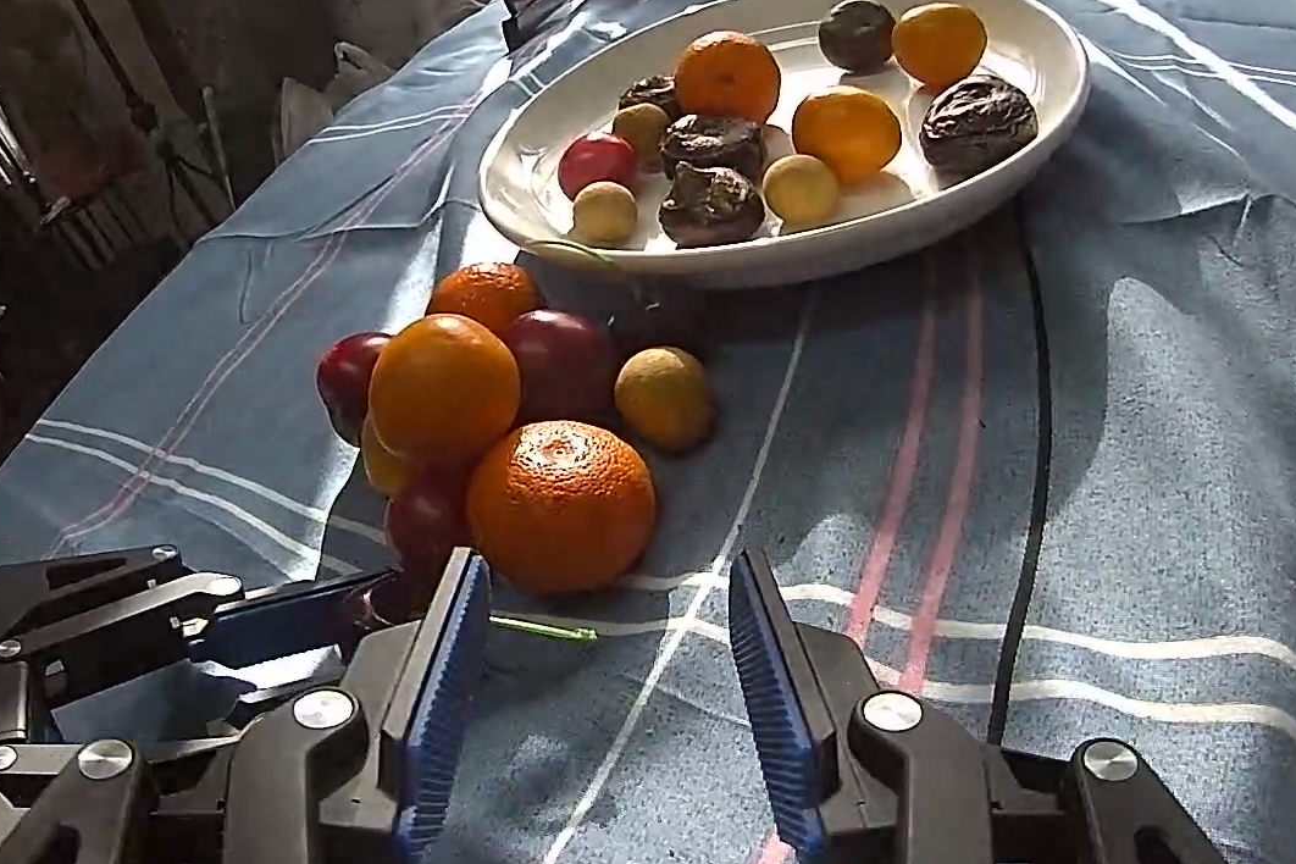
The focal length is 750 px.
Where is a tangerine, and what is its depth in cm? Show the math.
Location: (561, 498)
Endpoints: (466, 507), (655, 507)
Size in the image = 655 − 466 = 189 px
Physical size ≈ 4.4 cm
Depth = focal length × physical size / size in the image = 750 × 4.4 / 189 = 17.5 cm
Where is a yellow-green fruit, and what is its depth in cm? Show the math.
Location: (664, 399)
Endpoints: (646, 350), (681, 451)
Size in the image = √((681 − 646)² + (451 − 350)²) = 107 px
Physical size ≈ 2.8 cm
Depth = focal length × physical size / size in the image = 750 × 2.8 / 107 = 19.6 cm
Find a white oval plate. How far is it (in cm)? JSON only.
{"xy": [901, 211], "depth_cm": 18.8}
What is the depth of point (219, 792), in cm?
6.7
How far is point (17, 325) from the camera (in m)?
2.838
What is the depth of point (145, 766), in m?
0.065
